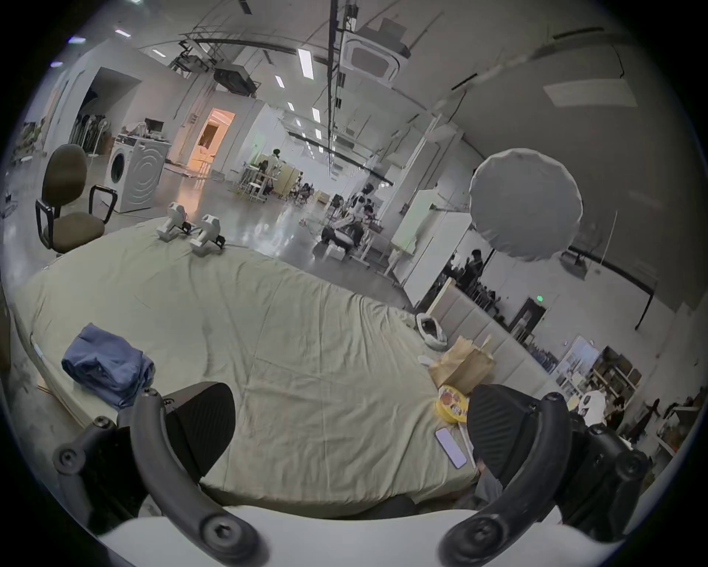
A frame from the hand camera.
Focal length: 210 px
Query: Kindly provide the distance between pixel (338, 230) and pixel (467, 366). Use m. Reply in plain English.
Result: roughly 3.91 metres
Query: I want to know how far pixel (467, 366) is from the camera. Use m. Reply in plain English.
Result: The camera is 0.78 metres from pixel (467, 366).
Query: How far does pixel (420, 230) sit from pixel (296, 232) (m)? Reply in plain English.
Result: Approximately 2.67 metres.
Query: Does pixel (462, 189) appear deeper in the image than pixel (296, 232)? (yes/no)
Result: yes
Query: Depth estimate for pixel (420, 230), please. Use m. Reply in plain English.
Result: Somewhere near 4.34 metres.
